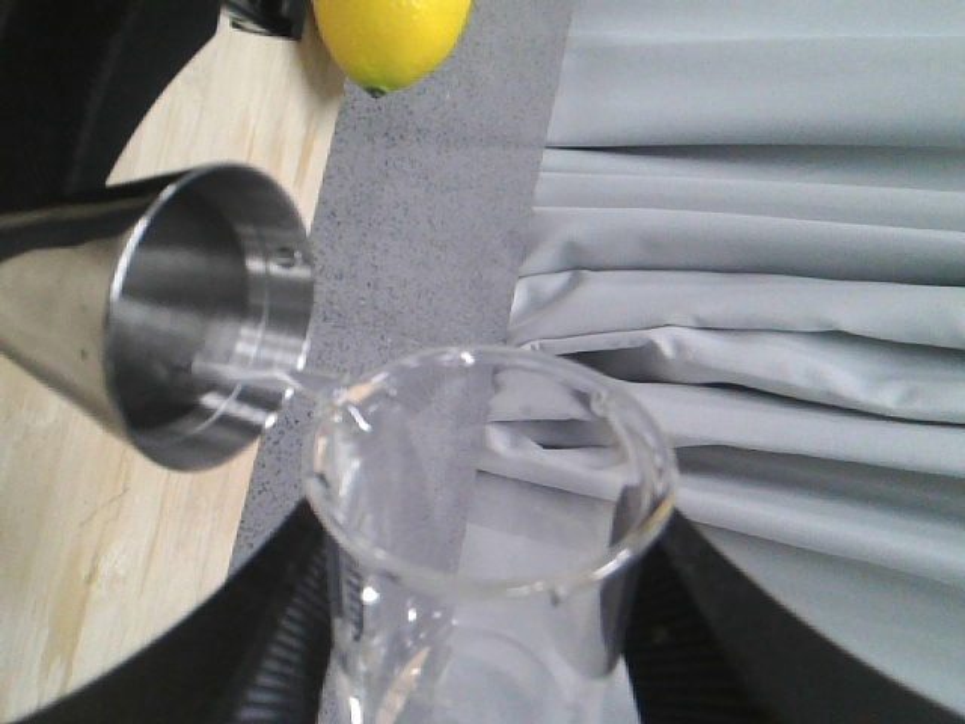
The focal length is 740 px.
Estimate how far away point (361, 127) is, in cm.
38.4
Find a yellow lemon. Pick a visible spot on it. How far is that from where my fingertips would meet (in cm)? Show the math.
Where the fingertips would meet: at (492, 547), depth ≈ 11.7 cm
Yellow lemon: at (389, 38), depth ≈ 28.0 cm
Ahead = object depth - fingertip depth = 28.0 - 11.7 = 16.3 cm
Right of the fingertips ≈ -3.8 cm
Down from the fingertips ≈ -14.8 cm
Straight-line distance = √(ahead² + right² + down²) = √(16.3² + (-3.8)² + (-14.8)²) = 22.3 cm
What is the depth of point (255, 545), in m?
0.359
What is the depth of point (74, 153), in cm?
12.7
